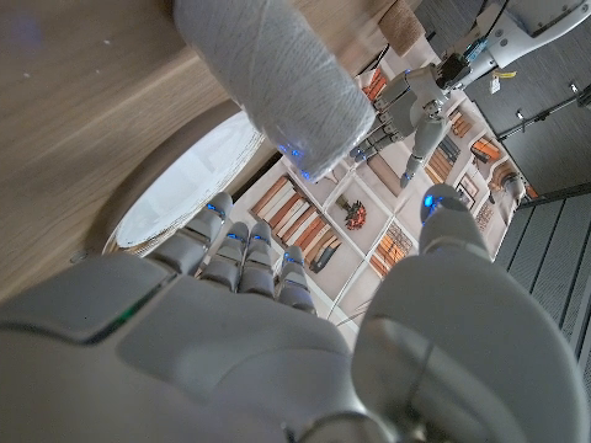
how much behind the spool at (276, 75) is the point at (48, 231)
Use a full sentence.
Behind the spool at (276, 75), at a greater camera distance, sits the point at (48, 231), by 0.072 m.
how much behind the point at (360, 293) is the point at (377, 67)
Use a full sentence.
Behind the point at (360, 293), at a greater camera distance, sits the point at (377, 67), by 0.128 m.
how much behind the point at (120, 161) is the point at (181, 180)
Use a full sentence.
Behind the point at (120, 161), at a greater camera distance, sits the point at (181, 180), by 0.121 m.
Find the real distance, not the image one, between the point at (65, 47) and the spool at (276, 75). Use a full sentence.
The 3D distance between the point at (65, 47) and the spool at (276, 75) comes to 0.078 m.
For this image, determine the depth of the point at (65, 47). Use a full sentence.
In camera coordinates, the point at (65, 47) has a depth of 0.109 m.
